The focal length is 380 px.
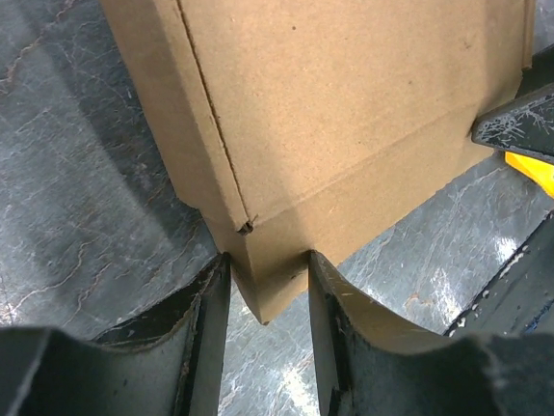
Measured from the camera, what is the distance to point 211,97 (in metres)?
0.103

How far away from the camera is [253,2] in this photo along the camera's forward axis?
0.349 ft

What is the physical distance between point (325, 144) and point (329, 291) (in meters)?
0.051

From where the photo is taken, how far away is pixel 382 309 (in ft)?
0.308

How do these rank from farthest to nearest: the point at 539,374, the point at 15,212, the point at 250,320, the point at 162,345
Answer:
the point at 250,320, the point at 15,212, the point at 162,345, the point at 539,374

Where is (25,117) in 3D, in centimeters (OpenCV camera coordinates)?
(-8.6, -3.1, 12.8)

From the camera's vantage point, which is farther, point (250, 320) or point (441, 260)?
point (441, 260)

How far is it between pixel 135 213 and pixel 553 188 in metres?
0.298

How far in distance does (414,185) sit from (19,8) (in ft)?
0.545

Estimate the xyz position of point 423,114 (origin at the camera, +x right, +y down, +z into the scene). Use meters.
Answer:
(0.060, -0.039, 0.156)

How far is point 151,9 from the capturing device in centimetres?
9.4

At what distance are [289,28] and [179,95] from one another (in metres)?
0.039

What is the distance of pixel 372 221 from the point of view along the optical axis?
0.531ft

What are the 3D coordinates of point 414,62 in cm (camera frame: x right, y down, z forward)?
(5.3, -5.6, 14.7)

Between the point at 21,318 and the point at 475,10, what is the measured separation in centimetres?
21.6

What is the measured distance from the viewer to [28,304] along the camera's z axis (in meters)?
0.130

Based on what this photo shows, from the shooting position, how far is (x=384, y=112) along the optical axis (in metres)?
0.143

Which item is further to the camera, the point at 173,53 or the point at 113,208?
the point at 113,208

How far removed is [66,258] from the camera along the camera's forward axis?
0.444ft

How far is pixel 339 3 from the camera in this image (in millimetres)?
123

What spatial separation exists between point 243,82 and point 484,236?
0.229m

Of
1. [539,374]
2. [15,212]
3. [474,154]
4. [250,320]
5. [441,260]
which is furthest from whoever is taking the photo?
[441,260]

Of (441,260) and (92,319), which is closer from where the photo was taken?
(92,319)
